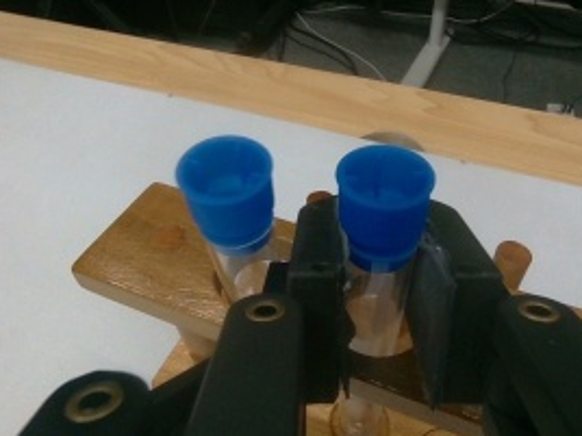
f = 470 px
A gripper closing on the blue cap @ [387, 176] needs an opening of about 1.3 centimetres.
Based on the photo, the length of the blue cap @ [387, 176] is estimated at 2.0 centimetres.
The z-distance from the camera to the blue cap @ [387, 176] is 7.3 centimetres.
